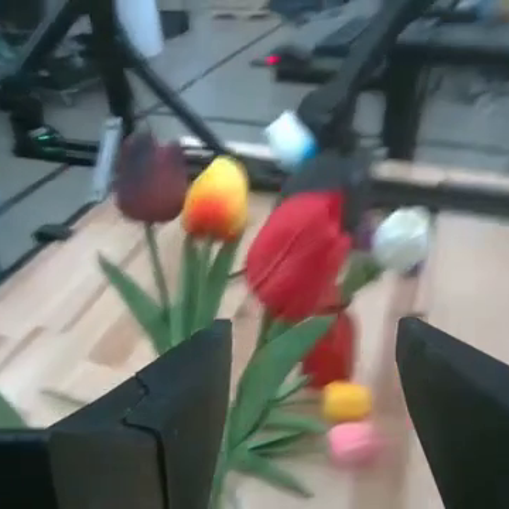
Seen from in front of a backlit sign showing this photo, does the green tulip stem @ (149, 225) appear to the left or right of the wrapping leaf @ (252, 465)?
Left.
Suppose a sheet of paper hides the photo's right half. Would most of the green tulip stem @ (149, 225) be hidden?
No.
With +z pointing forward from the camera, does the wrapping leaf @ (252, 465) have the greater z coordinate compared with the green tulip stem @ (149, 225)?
Yes.
